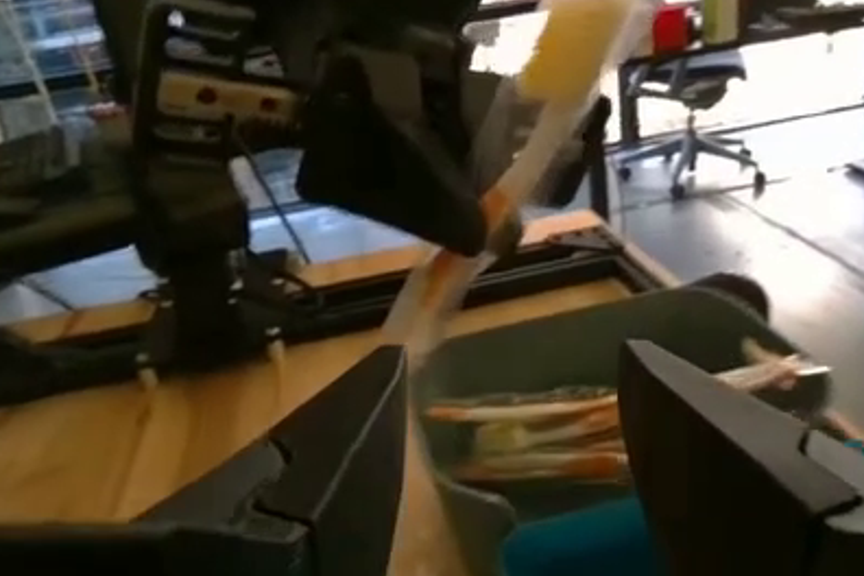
**Question:** Say whether the arm needs to shift left or right to align with the grey bin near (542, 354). Format: JSON
**Answer:** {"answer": "right"}

**Question:** please estimate depth for the grey bin
[cm] Format: JSON
**Answer:** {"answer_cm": 43.6}

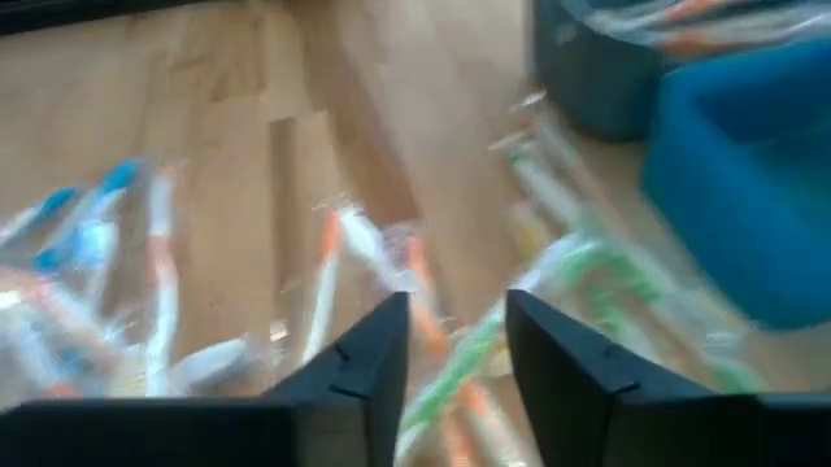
**Question:** Say whether the arm needs to shift left or right to align with the toothbrush near (42, 212). Format: JSON
**Answer:** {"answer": "left"}

**Question:** please estimate depth for the toothbrush near (42, 212)
[cm] Format: JSON
**Answer:** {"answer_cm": 25.4}

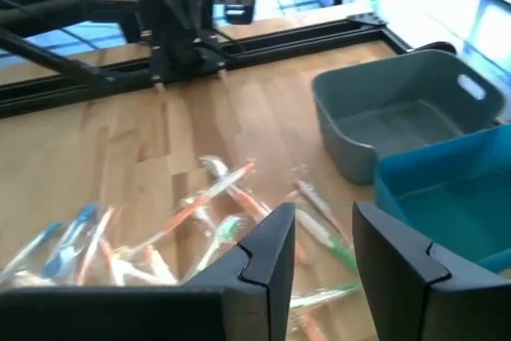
**Question:** Say whether the arm needs to shift left or right to align with the toothbrush near (15, 265). Format: JSON
**Answer:** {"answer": "left"}

**Question:** please estimate depth for the teal bin near (485, 190)
[cm] Format: JSON
**Answer:** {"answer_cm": 37.5}

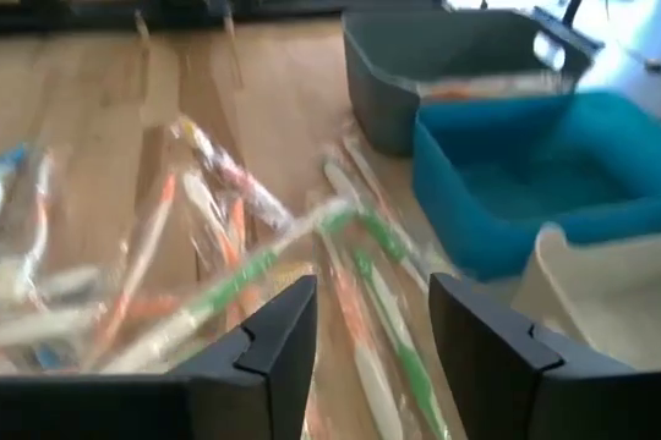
**Question:** Say whether the arm needs to shift left or right to align with the toothbrush near (381, 297). Format: JSON
**Answer:** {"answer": "right"}

**Question:** please estimate depth for the white bin near (629, 293)
[cm] Format: JSON
**Answer:** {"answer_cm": 26.1}

